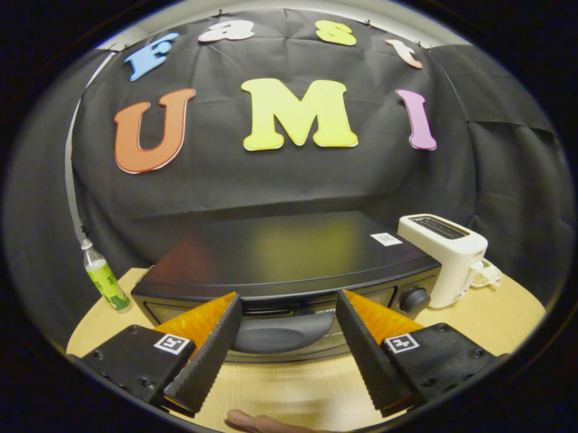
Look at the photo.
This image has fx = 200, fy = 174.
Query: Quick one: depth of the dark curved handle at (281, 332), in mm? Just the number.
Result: 121
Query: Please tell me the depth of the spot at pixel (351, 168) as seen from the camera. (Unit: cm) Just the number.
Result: 54.4
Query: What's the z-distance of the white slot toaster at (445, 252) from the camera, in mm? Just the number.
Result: 247
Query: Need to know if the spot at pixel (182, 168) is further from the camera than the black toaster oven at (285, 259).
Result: Yes
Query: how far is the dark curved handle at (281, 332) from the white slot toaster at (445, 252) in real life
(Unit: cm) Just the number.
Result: 29.6
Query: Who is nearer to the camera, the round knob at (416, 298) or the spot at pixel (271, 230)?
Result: round knob at (416, 298)
